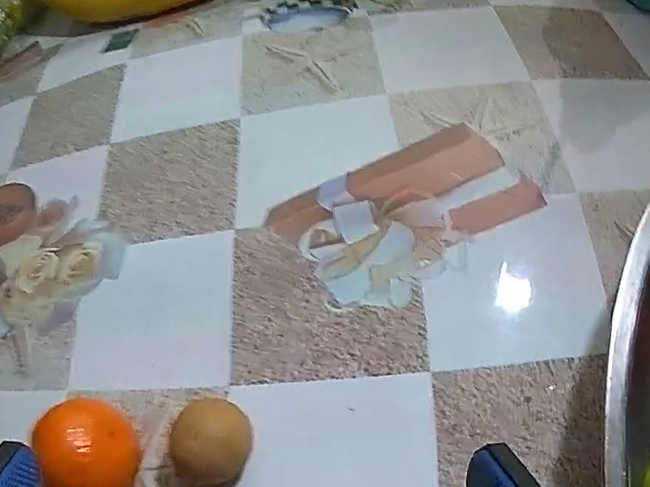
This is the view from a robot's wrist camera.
Query: Please check if the small brown round fruit's width goes beyond 10 millimeters.
Result: yes
Query: In this picture, how far from the camera is the steel bowl? Tell me briefly.
Result: It's about 115 millimeters away.
Query: How far apart are the steel bowl at (624, 303) and the small brown round fruit at (210, 442) in real space, point to point? Tell me briefly.
Result: 125 millimeters or so.
Query: please estimate depth for the small brown round fruit
Tell me briefly.
Result: Approximately 145 millimeters.
